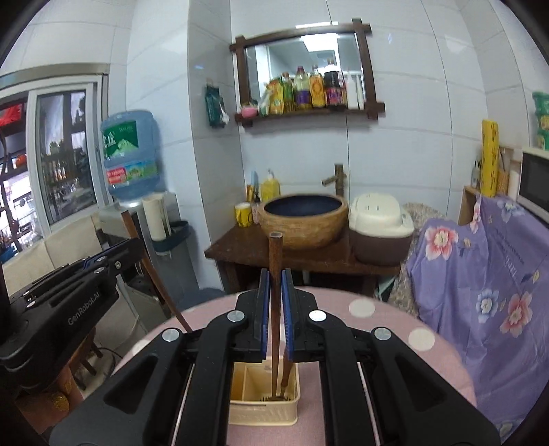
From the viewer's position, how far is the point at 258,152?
1.123m

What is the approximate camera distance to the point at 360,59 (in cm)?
76.0

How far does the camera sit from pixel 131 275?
88.7 centimetres

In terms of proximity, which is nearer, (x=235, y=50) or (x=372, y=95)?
(x=372, y=95)

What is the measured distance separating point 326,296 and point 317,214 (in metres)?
0.489

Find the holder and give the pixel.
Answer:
[260,413]

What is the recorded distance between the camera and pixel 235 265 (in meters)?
0.884

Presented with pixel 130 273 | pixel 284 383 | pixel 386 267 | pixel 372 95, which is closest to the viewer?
pixel 284 383

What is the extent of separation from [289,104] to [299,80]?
5.29 inches

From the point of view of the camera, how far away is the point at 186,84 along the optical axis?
2.254ft

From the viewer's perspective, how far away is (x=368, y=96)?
0.802m

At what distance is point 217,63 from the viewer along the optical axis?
0.828 meters

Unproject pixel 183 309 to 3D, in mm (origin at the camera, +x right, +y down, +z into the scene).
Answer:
(-433, 415, 870)

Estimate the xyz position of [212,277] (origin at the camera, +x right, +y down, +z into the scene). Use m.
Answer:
(-0.320, 0.287, 1.024)

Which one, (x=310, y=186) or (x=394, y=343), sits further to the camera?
(x=310, y=186)

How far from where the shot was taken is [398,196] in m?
0.961

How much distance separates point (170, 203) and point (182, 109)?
424 mm

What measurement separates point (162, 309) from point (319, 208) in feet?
2.898

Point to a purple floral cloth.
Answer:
(487,274)
